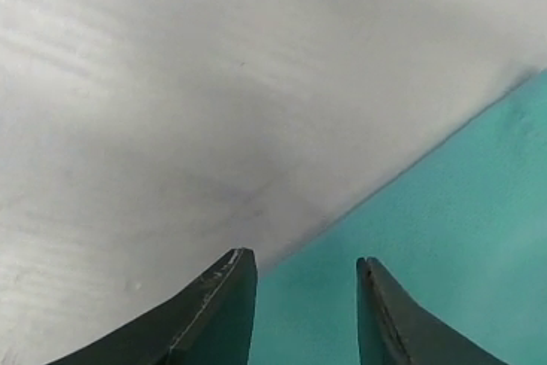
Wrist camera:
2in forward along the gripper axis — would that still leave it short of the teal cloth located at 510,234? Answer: nope
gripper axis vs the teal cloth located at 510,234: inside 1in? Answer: nope
